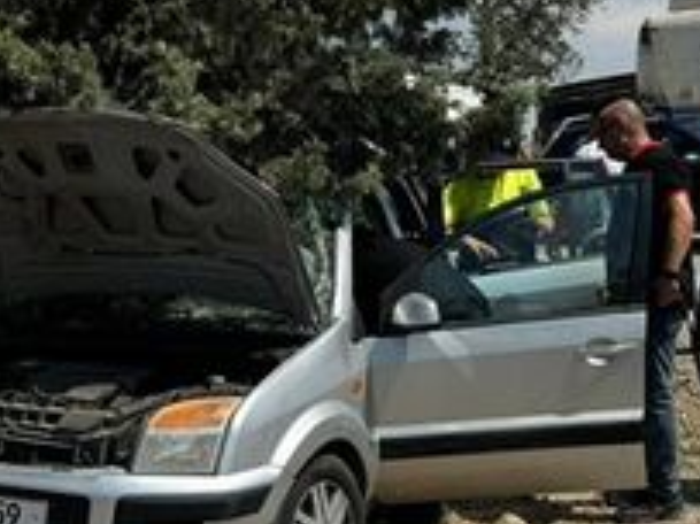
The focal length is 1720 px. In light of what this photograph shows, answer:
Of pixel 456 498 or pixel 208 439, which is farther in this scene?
pixel 456 498

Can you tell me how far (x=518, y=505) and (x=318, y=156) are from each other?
2221 millimetres

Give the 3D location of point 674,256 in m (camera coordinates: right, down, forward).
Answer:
(1.32, -0.02, 6.99)

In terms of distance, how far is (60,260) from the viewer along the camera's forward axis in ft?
22.7

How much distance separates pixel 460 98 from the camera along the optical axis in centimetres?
695

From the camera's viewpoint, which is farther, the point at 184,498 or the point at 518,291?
the point at 518,291

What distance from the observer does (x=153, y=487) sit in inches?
217

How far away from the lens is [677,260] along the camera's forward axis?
699 cm

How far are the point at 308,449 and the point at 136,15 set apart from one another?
1896 millimetres

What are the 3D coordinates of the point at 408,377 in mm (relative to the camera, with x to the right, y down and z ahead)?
(221, 433, 6462)

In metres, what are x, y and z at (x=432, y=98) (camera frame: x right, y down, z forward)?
(0.33, -0.66, 6.87)

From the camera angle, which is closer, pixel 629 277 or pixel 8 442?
pixel 8 442

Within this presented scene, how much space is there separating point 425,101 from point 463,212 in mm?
2280

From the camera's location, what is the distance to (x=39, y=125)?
6.02 m

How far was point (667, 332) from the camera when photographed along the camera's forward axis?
7093mm

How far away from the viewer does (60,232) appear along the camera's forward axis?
6.75 metres

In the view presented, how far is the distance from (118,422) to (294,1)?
1.99 m

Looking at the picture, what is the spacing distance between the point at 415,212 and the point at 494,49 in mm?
1429

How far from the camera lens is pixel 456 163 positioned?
7.09 meters

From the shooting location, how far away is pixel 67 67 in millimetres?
6178

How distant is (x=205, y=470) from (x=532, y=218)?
2037mm
